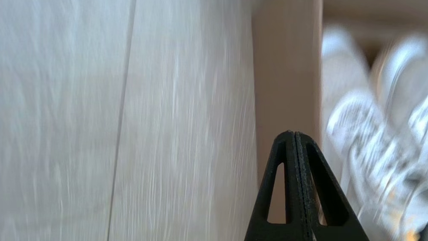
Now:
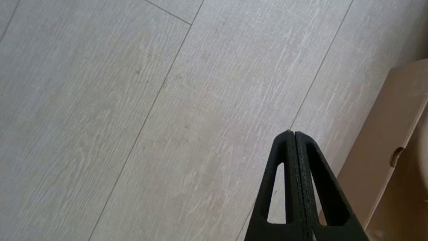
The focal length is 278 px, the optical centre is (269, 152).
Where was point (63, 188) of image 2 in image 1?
out of view
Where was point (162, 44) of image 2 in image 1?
out of view
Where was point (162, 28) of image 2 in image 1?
out of view
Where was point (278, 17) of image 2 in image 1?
out of view
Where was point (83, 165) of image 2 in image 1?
out of view
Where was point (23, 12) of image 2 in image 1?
out of view
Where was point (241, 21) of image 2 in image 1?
out of view
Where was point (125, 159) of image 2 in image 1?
out of view
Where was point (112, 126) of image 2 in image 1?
out of view
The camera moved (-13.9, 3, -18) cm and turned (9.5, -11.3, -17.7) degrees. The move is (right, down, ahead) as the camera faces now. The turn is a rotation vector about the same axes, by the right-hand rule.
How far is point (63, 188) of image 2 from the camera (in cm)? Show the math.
Match in image 1: out of view, so can't triangulate
Depth ≈ 33.0 cm
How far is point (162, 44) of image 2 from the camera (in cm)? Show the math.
Match in image 1: out of view, so can't triangulate
Depth ≈ 34.3 cm
